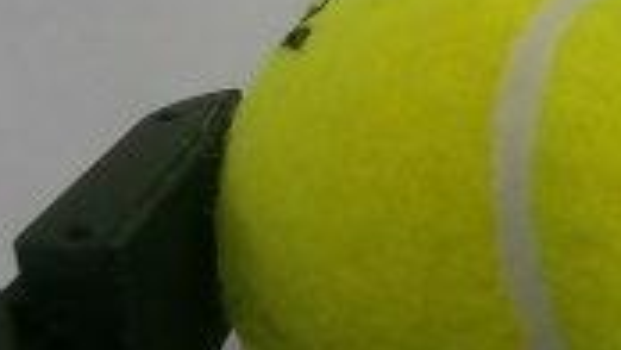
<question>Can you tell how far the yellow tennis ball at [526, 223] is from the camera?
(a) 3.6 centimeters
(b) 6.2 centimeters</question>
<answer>b</answer>
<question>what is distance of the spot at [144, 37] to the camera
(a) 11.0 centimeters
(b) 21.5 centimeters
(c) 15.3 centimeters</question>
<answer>c</answer>
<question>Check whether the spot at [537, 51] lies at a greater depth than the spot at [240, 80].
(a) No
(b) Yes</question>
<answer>a</answer>
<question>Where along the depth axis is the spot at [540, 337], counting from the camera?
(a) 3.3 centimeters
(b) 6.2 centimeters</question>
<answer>b</answer>
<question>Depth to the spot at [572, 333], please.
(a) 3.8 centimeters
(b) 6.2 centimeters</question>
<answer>b</answer>
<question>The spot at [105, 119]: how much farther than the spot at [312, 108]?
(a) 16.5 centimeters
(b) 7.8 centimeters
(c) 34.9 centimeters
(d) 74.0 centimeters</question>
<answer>b</answer>
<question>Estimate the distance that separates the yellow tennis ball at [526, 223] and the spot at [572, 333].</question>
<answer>1.0 centimeters</answer>
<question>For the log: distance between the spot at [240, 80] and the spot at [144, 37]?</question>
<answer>2.2 centimeters</answer>
